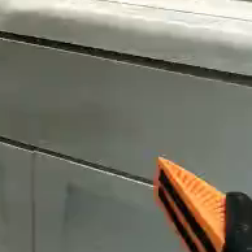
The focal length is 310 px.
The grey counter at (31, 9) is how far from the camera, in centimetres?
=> 26.1 cm
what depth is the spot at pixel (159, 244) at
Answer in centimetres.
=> 54.4 cm
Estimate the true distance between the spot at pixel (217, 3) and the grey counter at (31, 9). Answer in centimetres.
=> 15.9 cm
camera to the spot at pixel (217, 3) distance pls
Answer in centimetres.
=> 29.0 cm
